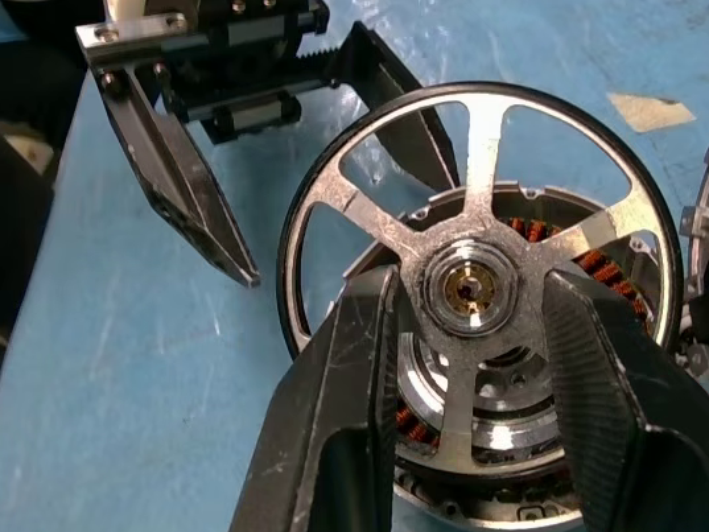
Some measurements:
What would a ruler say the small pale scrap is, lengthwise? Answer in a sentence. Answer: The maximum extent of the small pale scrap is roughly 2.9 cm.
